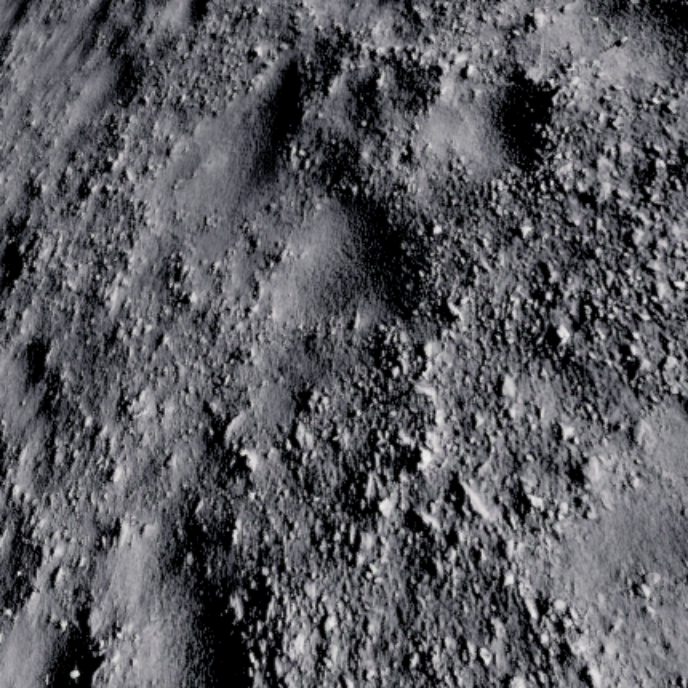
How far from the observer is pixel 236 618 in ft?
9.15

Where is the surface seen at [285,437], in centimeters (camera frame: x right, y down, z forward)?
(-31, 51, 298)

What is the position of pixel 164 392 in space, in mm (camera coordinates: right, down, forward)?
(-1176, 301, 3569)

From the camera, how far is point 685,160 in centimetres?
232

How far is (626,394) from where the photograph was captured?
2173 mm

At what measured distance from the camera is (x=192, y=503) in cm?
316

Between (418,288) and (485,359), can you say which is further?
(418,288)

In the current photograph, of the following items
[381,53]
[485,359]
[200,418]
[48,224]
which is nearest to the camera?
[485,359]

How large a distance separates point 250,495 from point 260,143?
2.60 metres

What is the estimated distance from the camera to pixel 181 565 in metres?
3.06

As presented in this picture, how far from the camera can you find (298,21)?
4.25 metres

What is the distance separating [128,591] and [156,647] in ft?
1.20

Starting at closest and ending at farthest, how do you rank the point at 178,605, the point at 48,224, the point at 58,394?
the point at 178,605 → the point at 58,394 → the point at 48,224

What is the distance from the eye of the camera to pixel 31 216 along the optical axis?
5.30m

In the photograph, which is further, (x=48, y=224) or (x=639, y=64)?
(x=48, y=224)

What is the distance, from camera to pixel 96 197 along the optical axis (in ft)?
15.8

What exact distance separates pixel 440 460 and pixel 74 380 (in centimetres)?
294

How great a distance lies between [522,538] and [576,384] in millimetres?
708

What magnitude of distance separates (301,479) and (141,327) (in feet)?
6.06

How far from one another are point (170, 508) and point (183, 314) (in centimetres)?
128

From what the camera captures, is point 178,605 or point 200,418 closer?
point 178,605

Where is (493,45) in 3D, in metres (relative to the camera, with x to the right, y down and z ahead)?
(0.99, -1.98, 3.13)

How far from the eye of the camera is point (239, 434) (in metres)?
3.15
